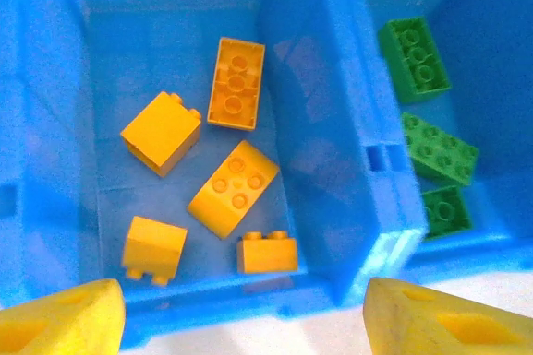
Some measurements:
What planar move lines the claw up with the yellow lego seen at (240, 59), no forward motion? No need to be exact. Answer in a sentence. -> To line the gripper up with the yellow lego seen at (240, 59), it should move 0 cm left and 3 cm up.
how far forward along the gripper's axis is the small green brick seen at (450, 218) relative to the finger tips
No need to be exact. Answer in a sentence. -> The gripper's remaining advance to be level with the small green brick seen at (450, 218) is 14 cm.
How far is it, along the gripper's heading, from the fingertips to the yellow lego seen at (240, 59)? No need to be exact. Answer in a sentence. -> In the pointing direction, the distance still to close between the jaws and the yellow lego seen at (240, 59) is 19 cm.
